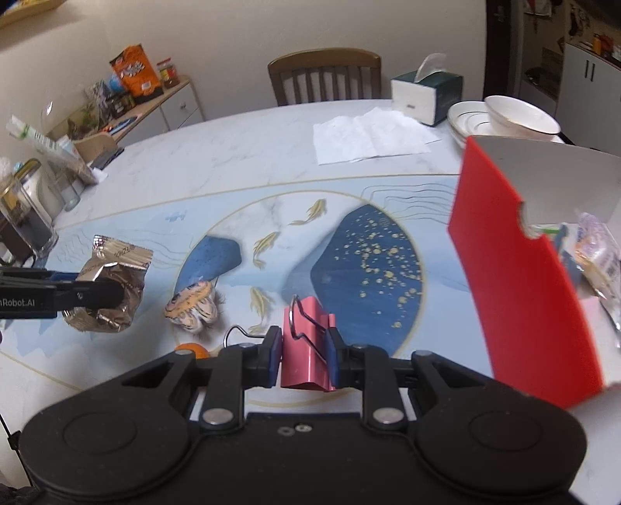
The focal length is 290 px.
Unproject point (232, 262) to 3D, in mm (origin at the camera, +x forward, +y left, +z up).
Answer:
(294, 74, 3)

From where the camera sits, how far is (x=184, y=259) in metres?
0.31

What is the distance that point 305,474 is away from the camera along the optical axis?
0.04 meters

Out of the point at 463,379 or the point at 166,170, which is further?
the point at 166,170

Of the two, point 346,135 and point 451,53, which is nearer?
point 346,135

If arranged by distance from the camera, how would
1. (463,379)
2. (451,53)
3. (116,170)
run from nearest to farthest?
(463,379)
(116,170)
(451,53)

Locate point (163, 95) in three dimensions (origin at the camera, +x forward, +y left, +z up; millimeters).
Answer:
(896, 554, 669)

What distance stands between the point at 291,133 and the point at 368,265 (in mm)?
316

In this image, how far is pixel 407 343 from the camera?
8.26 inches

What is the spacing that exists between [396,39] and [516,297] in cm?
117.4

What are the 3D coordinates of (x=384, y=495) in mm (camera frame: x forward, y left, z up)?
(35, -13, -38)

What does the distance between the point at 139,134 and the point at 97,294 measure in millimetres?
824

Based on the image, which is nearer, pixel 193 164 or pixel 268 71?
pixel 193 164

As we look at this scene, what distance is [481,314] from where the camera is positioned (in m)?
0.21

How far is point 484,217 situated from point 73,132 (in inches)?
44.14

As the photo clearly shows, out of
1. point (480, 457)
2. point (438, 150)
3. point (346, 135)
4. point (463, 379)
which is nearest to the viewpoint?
point (480, 457)

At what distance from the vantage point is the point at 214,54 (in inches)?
36.74

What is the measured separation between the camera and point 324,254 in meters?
0.28

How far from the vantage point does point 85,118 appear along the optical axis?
71.4 cm

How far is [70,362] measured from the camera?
24.1cm

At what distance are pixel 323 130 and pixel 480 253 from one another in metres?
0.34

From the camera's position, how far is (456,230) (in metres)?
0.25

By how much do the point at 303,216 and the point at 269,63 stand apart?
99.1cm
